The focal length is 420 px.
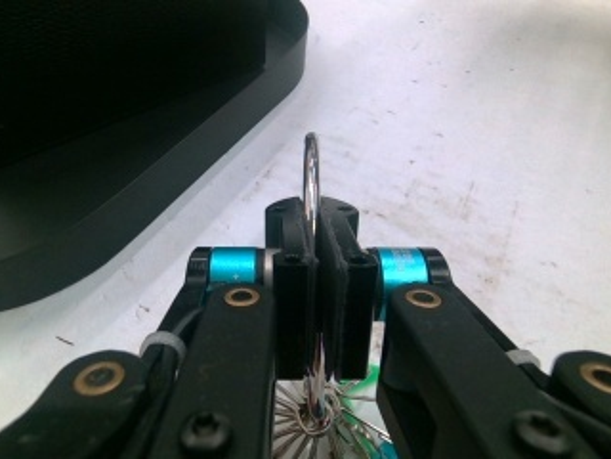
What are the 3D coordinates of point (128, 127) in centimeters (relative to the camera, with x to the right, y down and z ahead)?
(-10.3, -6.0, 23.4)

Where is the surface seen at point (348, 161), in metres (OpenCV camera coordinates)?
(0.023, -0.037, 0.230)

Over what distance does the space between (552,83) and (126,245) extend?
0.294 metres

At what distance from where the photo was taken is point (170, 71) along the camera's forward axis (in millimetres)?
238

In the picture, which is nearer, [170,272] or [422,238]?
[170,272]

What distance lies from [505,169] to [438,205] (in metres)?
0.052

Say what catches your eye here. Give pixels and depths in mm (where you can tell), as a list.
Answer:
- black oval tray (104, 220): 163 mm
- large metal key ring (310, 180)

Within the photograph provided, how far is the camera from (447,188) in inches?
8.78

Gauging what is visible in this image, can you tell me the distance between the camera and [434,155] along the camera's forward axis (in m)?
0.238

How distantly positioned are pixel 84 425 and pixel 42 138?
211 mm

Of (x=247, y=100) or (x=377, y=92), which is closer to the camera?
(x=247, y=100)

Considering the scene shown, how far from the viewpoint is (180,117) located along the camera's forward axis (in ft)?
0.795

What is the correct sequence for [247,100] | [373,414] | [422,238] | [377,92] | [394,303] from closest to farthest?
[394,303] → [373,414] → [422,238] → [247,100] → [377,92]

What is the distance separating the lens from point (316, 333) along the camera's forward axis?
89mm

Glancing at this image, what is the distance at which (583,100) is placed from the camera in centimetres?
28.4

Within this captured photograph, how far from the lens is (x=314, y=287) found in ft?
0.279

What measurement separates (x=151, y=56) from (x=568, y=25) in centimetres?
33.1

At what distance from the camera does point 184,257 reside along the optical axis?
0.182 meters
